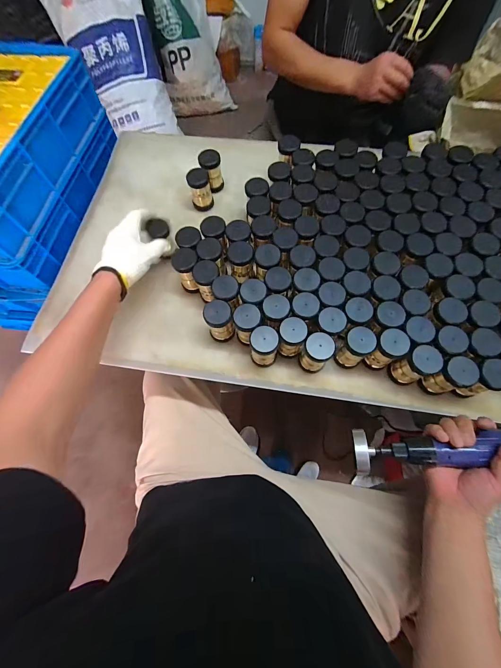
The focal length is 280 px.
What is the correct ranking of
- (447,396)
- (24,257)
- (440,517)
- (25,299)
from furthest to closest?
(25,299), (24,257), (447,396), (440,517)

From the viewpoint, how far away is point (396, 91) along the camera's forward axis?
614 mm

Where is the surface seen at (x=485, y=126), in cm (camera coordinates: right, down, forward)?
(77.7, -68.5, 93.4)

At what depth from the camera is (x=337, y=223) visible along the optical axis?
0.499 m

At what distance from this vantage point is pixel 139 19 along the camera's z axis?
4.716 feet

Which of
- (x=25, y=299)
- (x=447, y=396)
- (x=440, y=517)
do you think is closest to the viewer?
(x=440, y=517)

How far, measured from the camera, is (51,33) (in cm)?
146.7

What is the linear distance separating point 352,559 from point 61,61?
1.125 meters

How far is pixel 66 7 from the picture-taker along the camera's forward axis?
133.0 cm

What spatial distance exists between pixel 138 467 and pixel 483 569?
1.870ft

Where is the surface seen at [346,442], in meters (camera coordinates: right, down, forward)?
(0.386, 0.438, 1.135)

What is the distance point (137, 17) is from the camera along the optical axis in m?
1.425

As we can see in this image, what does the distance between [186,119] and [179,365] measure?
188.3 cm

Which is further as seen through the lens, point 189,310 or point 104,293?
point 189,310

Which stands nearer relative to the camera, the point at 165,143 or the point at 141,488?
the point at 141,488

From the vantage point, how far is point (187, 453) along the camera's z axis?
0.596m

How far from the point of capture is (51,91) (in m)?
0.544

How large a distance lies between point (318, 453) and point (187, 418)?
70.1 cm

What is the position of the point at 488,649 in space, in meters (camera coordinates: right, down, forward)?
(0.271, 0.358, 0.321)

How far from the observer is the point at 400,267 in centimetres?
46.8

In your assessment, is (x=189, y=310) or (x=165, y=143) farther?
(x=165, y=143)

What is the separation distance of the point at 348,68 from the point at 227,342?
703 mm

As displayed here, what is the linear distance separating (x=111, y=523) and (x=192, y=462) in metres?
0.912
